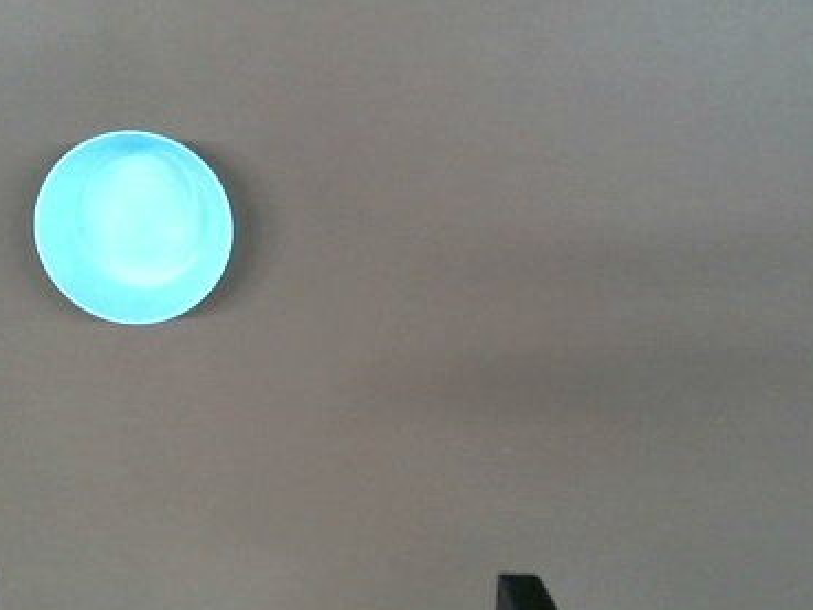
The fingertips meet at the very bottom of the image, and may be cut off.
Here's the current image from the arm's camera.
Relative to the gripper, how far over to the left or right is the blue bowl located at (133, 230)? left: 10.1 centimetres
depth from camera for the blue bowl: 55.9 centimetres
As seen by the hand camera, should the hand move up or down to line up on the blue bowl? up
